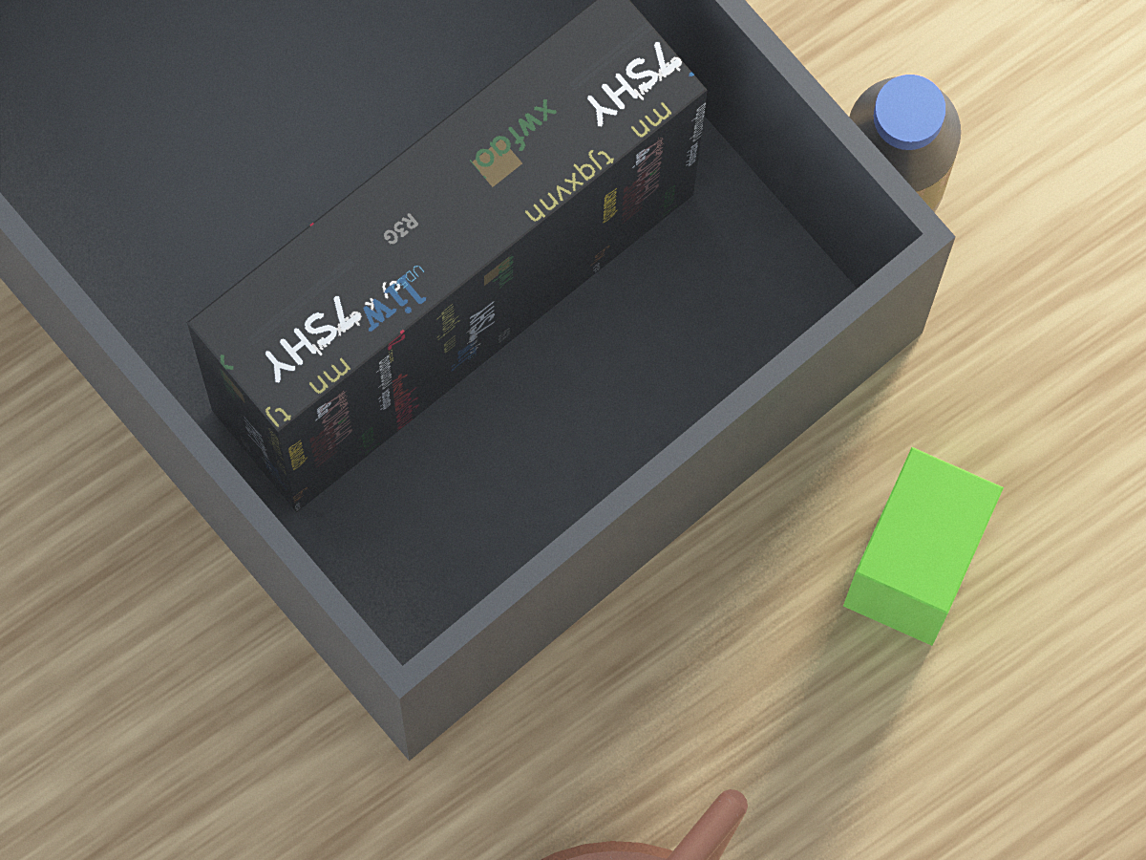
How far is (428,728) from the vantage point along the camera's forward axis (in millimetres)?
2073

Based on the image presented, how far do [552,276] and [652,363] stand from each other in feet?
0.257

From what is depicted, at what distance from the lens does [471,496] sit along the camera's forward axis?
213.6 centimetres

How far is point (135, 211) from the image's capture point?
7.095 ft

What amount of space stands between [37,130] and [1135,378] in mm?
507

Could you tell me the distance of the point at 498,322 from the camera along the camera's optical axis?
82.56 inches

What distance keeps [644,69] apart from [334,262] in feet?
0.501

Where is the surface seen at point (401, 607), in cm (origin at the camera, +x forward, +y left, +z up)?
(212.5, 7.6, -7.8)

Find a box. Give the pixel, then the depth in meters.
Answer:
(452, 248), 1.987 meters

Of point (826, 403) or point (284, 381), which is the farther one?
point (826, 403)

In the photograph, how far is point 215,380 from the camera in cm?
204.2

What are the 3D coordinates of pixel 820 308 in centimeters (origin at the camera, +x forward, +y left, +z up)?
(215.6, -11.1, 5.5)

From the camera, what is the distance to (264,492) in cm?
213.5

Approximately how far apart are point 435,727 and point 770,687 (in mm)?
151

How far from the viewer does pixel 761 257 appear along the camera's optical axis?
7.089 feet

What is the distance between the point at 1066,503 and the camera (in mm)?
2141

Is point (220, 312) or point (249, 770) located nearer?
point (220, 312)
